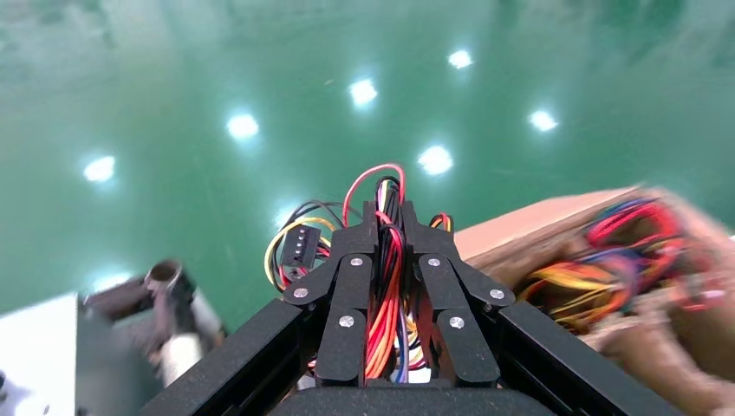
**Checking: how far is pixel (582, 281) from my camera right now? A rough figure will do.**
around 31 centimetres

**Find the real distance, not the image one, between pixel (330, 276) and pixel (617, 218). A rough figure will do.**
around 33 centimetres

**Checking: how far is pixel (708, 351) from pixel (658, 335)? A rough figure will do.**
around 8 centimetres

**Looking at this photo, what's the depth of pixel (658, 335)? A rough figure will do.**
around 29 centimetres

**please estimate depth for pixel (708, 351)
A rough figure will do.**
around 32 centimetres

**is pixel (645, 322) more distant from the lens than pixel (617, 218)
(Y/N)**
N

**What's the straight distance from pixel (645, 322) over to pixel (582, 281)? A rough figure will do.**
around 5 centimetres

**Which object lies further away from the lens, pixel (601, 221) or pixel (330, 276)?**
pixel (601, 221)

